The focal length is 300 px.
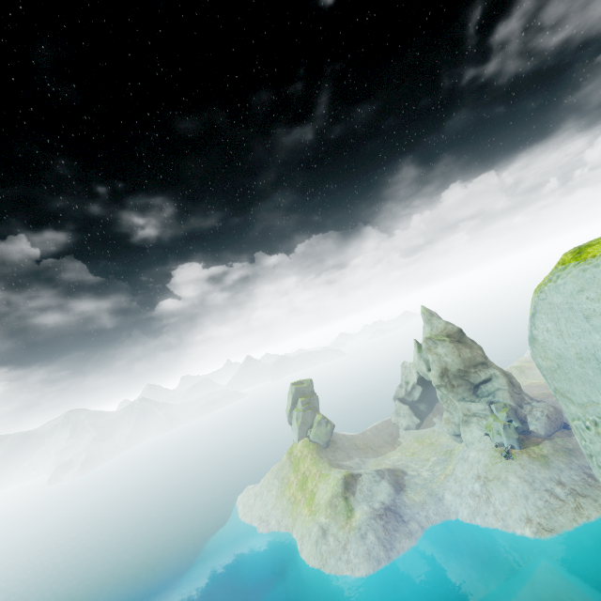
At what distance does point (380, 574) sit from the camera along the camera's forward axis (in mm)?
45375

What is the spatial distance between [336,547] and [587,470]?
41892 mm

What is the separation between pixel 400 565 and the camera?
1802 inches

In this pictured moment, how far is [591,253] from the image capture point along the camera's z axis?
2.78 m

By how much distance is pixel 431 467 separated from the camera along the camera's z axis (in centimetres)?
6266

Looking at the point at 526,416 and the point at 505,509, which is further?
the point at 526,416

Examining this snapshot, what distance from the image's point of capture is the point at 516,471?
4816 centimetres

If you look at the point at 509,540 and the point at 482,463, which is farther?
the point at 482,463

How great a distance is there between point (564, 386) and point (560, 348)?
1.56 feet

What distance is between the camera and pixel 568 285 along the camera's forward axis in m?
2.93

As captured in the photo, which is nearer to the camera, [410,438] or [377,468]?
[377,468]

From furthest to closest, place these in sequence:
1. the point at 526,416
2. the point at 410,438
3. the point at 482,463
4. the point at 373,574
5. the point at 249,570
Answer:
the point at 410,438, the point at 249,570, the point at 526,416, the point at 482,463, the point at 373,574

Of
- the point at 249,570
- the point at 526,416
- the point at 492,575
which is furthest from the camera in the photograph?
the point at 249,570

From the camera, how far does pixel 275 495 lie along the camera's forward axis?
72562 mm

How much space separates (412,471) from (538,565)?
973 inches

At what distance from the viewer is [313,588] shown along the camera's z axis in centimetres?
4934

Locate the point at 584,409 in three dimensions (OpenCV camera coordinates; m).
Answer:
(3.00, 1.15, 3.17)

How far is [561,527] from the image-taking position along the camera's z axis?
41.4 metres

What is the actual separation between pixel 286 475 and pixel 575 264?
3279 inches

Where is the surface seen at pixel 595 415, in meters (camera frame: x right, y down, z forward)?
(3.01, 1.17, 3.06)

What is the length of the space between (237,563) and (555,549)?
2291 inches

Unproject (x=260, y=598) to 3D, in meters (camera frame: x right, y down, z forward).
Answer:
(-7.24, 54.07, 54.50)

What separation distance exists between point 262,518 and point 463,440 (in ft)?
160
